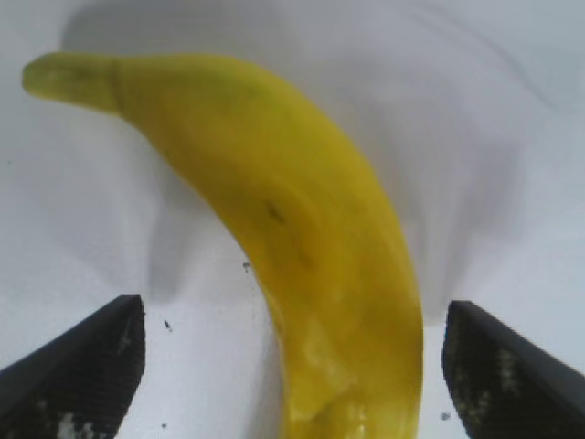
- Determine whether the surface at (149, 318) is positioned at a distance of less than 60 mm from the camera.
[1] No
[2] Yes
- [1]
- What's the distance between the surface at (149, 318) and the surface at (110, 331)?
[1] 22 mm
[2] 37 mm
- [2]
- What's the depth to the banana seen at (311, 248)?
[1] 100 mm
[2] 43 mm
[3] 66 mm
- [1]
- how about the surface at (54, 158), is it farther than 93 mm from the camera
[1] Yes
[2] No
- [1]
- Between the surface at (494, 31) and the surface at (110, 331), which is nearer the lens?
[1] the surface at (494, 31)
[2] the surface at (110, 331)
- [2]
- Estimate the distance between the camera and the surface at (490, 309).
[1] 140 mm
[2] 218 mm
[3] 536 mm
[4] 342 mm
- [1]
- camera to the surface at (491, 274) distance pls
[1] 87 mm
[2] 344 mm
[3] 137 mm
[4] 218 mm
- [3]
